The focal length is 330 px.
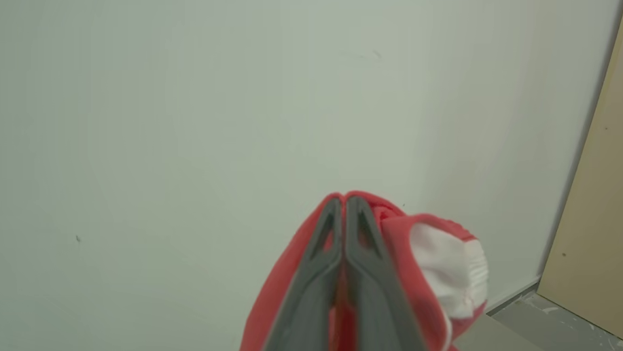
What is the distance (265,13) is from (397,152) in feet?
1.16

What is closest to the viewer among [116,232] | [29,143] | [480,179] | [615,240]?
[29,143]

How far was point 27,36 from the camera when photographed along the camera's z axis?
0.37 metres

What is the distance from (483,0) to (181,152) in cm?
67.0

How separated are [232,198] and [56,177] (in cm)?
21.9

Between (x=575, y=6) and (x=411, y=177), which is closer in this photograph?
(x=411, y=177)

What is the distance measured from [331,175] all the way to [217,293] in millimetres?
284

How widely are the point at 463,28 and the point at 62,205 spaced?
75.2 centimetres

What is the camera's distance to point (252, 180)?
0.54 m

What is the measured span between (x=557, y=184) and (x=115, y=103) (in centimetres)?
126.8

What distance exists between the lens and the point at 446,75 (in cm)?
68.3

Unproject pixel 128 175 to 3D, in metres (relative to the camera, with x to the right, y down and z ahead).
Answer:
(-0.241, 0.000, 0.455)

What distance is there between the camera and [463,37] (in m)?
0.68

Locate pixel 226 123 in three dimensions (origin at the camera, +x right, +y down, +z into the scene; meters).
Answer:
(-0.122, -0.075, 0.500)

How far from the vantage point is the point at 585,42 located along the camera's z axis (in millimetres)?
928

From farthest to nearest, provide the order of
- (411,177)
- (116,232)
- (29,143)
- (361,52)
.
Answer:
(411,177) → (361,52) → (116,232) → (29,143)

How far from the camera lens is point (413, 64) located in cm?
63.4

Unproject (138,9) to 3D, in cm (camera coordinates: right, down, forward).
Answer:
(-20.3, -19.6, 41.4)

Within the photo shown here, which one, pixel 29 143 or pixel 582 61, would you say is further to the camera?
pixel 582 61

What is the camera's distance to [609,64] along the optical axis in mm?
1004

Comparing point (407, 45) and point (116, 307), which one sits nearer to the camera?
point (116, 307)

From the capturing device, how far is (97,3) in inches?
15.52

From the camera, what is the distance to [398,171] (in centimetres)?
68.6
